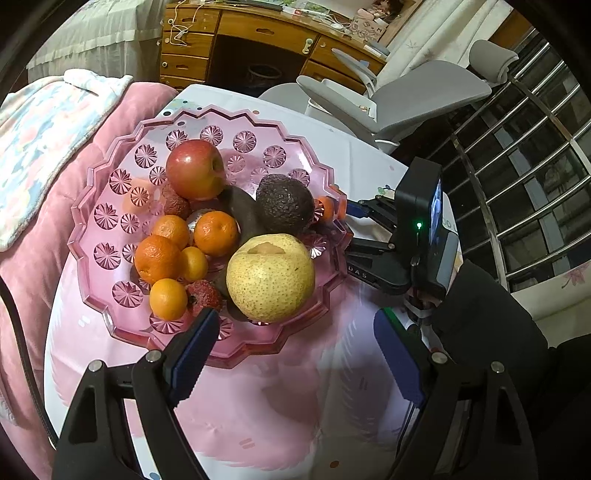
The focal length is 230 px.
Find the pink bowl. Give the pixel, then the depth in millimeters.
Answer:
(107, 207), 167 millimeters

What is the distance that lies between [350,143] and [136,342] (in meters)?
0.457

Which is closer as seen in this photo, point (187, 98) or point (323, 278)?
point (323, 278)

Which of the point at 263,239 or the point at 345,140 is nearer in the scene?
the point at 263,239

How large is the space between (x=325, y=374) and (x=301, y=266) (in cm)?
15.0

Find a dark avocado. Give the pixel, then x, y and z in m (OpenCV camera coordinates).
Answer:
[284,203], at (-0.009, -0.043, 0.205)

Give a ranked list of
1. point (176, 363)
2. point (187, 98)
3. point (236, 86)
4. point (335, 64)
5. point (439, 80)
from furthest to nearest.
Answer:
1. point (236, 86)
2. point (335, 64)
3. point (439, 80)
4. point (187, 98)
5. point (176, 363)

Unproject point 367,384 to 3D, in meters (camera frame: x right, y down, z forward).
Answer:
(0.091, 0.168, 0.239)

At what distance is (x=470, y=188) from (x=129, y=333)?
0.846 metres

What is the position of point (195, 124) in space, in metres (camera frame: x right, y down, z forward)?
(-0.121, -0.153, 0.228)

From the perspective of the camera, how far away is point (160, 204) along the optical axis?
8.89 inches

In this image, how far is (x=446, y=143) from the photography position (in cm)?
67.9

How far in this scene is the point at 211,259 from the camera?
8.51 inches

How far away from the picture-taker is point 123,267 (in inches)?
6.58

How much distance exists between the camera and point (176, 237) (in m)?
0.197

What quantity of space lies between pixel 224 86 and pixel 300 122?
1.276 meters

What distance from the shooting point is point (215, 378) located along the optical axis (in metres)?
0.191

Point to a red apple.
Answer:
(194, 168)

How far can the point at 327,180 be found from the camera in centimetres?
24.3

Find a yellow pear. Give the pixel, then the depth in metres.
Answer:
[269, 275], 0.148 metres

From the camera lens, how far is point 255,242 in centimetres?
17.6

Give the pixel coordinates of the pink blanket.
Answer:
[44,236]
